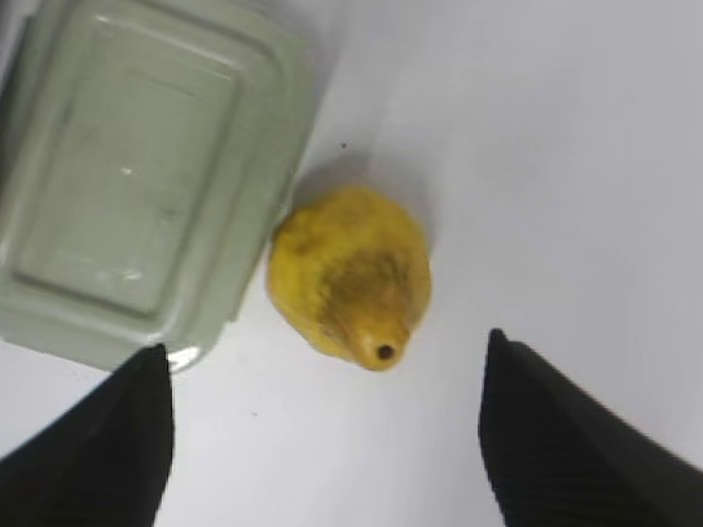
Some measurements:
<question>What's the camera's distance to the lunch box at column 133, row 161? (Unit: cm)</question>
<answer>approximately 22.8 cm</answer>
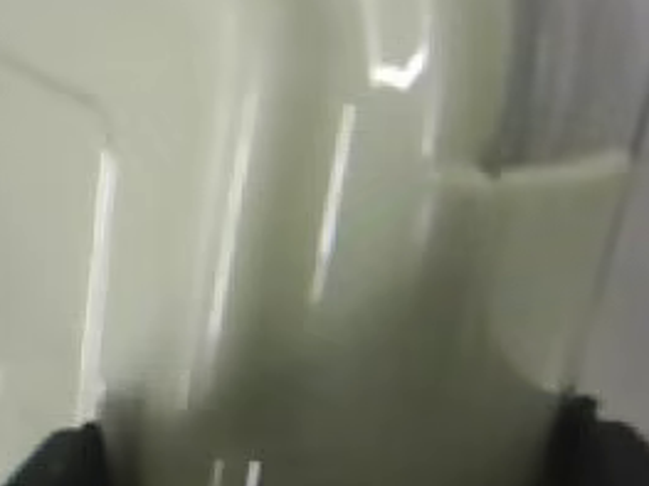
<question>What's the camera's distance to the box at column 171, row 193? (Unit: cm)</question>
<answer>approximately 10.1 cm</answer>
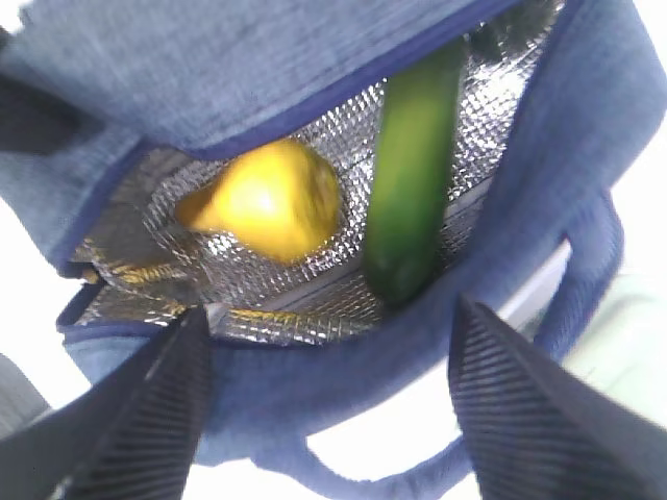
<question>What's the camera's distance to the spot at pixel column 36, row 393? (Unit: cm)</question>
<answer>approximately 33.5 cm</answer>
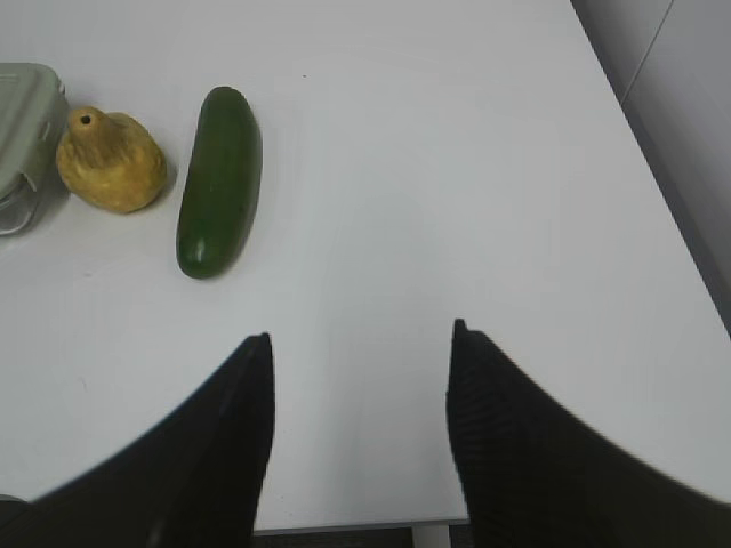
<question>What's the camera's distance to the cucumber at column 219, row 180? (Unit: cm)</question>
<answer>approximately 40.0 cm</answer>
